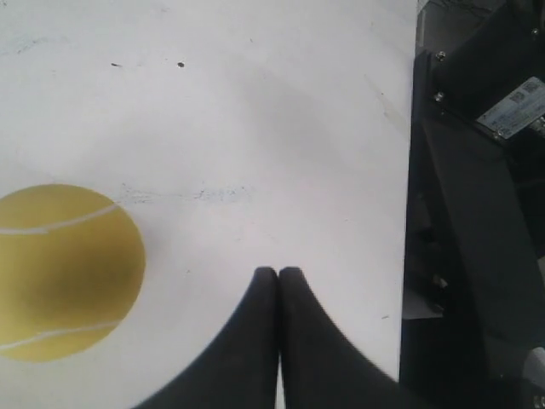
(1) Determine the displacement, expressed in the gripper frame, that brings the fingertips to the ball. Give it in centimetres.
Solution: Travel 6.2 centimetres left, 0.7 centimetres up and 1.2 centimetres forward.
